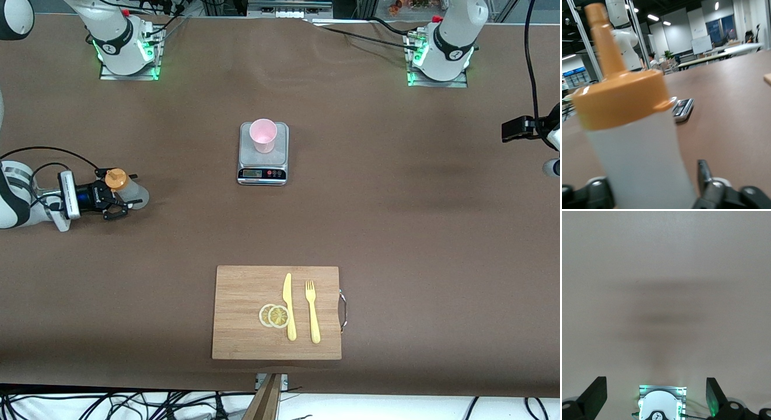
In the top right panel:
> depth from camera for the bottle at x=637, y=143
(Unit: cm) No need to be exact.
8 centimetres.
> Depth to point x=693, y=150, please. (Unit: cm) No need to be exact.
30 centimetres.
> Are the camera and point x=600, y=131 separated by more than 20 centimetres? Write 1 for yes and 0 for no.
0
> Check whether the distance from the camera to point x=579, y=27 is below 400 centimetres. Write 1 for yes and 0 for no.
1
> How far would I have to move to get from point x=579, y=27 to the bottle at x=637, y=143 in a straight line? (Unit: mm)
2183 millimetres.
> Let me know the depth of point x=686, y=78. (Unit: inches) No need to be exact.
44 inches.
